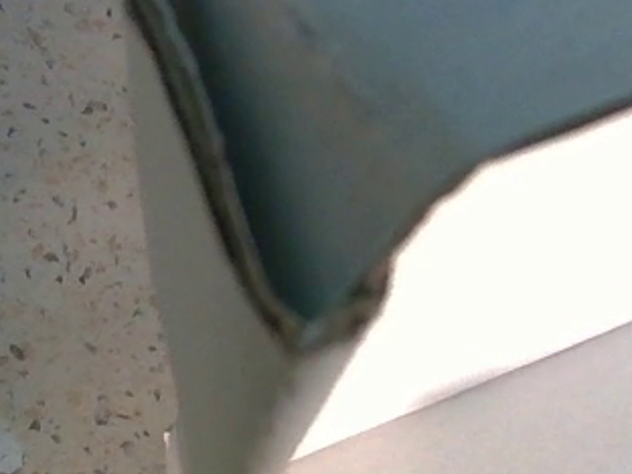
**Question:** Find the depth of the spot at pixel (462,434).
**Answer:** 17 cm

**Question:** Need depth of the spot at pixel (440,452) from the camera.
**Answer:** 16 cm

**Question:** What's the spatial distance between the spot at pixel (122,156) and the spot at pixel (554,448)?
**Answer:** 11 cm

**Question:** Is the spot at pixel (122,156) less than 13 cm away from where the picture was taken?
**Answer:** no

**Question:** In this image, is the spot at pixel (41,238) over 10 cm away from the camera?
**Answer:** yes

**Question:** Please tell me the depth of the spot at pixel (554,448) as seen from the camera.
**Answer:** 17 cm

